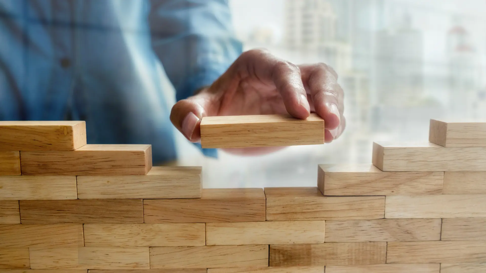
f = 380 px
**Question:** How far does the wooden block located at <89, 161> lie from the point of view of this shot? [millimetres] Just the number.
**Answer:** 224

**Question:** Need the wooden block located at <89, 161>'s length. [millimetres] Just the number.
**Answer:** 76

